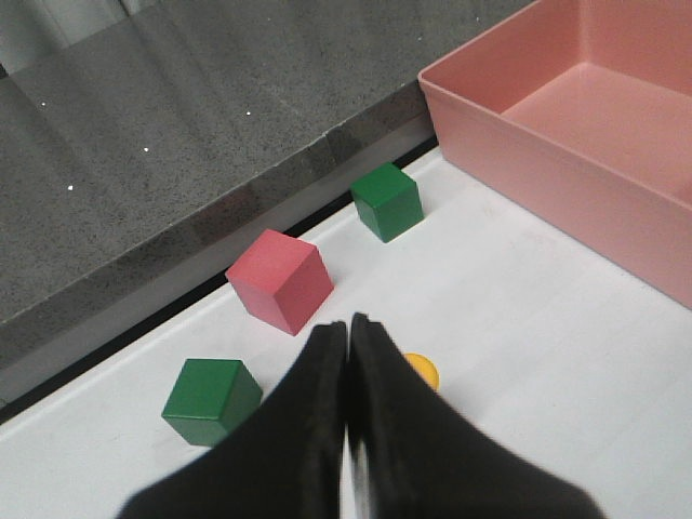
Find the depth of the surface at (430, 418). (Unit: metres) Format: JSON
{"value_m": 0.078}
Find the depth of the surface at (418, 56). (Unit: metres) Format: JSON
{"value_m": 0.566}
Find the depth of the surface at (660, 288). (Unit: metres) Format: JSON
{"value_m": 0.400}
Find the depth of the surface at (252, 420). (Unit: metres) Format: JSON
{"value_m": 0.078}
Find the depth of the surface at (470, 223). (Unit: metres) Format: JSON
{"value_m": 0.509}
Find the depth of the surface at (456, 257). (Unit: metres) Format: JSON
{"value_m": 0.484}
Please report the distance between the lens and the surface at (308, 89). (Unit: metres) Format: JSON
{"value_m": 0.582}
